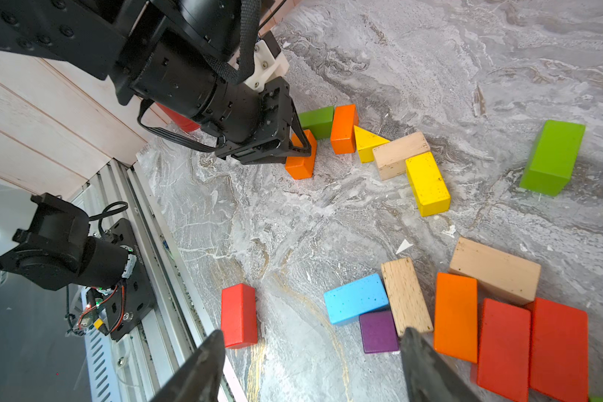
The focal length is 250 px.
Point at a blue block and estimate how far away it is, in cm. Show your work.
Position in the image: (357, 298)
Endpoints: (327, 311), (384, 288)
Apparent size = sqrt((384 - 327)**2 + (311 - 288)**2) = 61 px
Physical size ~ 5.7 cm
Distance = focal length * physical size / apparent size = 250 * 5.7 / 61 = 23.4 cm
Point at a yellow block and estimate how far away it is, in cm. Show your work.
Position in the image: (431, 193)
Endpoints: (418, 155), (437, 212)
Apparent size = sqrt((437 - 418)**2 + (212 - 155)**2) = 60 px
Physical size ~ 6.3 cm
Distance = focal length * physical size / apparent size = 250 * 6.3 / 60 = 26.2 cm
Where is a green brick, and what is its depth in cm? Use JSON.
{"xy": [555, 151], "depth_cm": 23.1}
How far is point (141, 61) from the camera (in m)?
0.179
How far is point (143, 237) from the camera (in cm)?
42.0
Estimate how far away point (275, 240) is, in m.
0.329
